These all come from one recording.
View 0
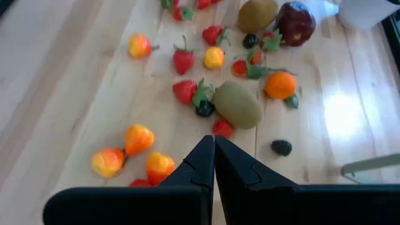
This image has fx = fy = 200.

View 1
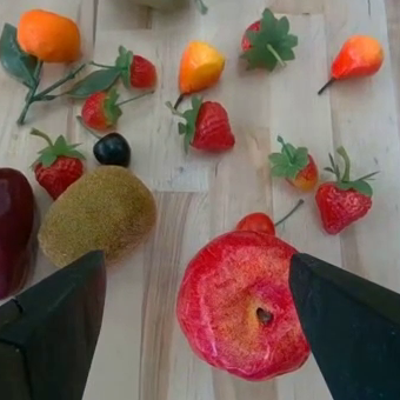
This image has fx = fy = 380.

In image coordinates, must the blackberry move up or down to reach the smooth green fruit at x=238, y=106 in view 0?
up
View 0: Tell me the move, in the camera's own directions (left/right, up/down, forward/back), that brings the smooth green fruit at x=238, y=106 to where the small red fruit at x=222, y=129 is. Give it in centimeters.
left 1.9 cm, down 2.9 cm and forward 0.7 cm
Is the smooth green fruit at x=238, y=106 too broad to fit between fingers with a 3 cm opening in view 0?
yes
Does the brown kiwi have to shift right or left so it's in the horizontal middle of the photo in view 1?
right
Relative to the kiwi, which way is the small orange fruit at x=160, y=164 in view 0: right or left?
left
